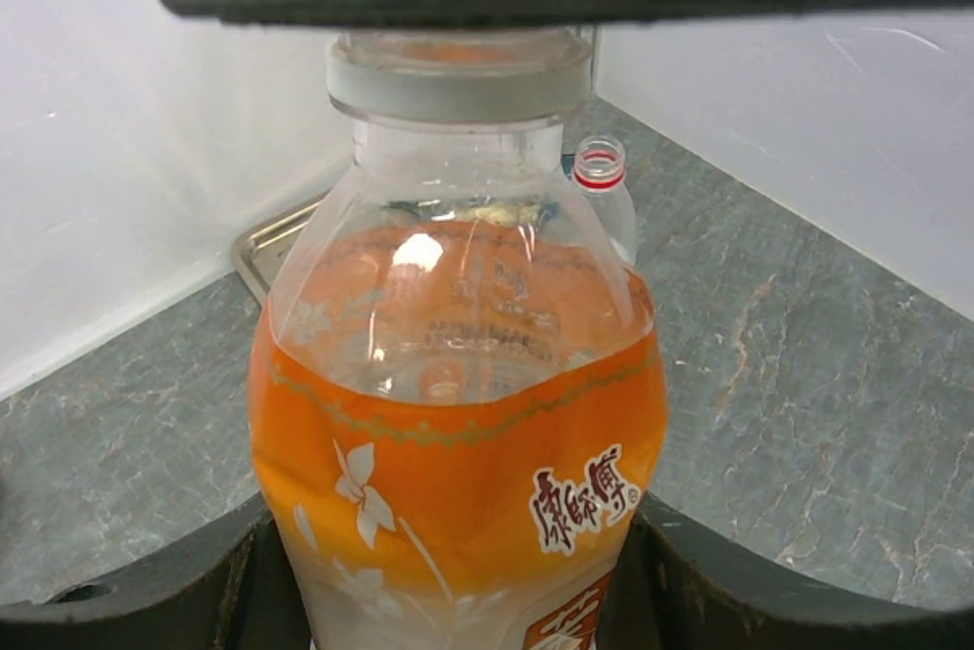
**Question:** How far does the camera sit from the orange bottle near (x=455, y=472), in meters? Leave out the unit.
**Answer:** 0.078

